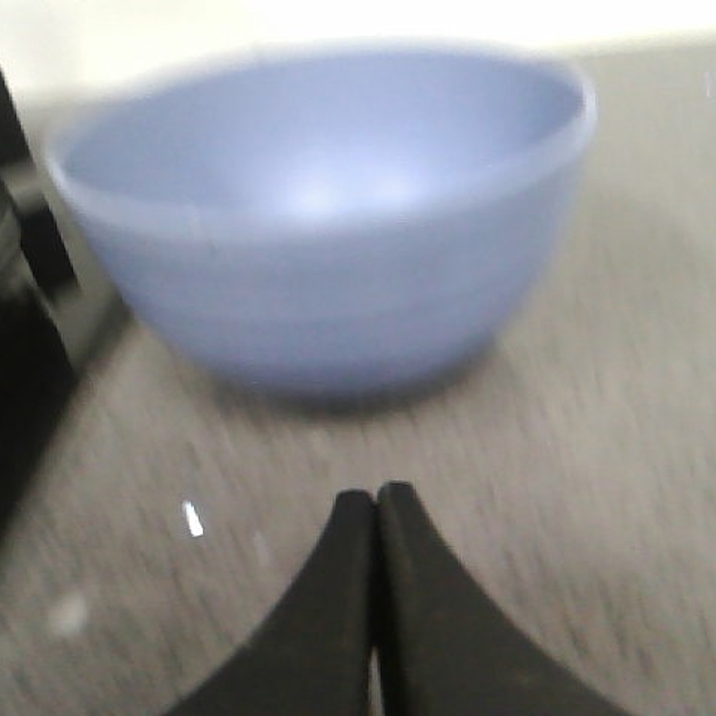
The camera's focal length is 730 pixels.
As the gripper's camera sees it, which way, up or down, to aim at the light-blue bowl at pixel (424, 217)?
up
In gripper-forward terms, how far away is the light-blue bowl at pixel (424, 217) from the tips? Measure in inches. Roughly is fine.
2
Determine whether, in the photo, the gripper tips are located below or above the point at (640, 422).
below
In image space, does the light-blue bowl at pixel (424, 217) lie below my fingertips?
no
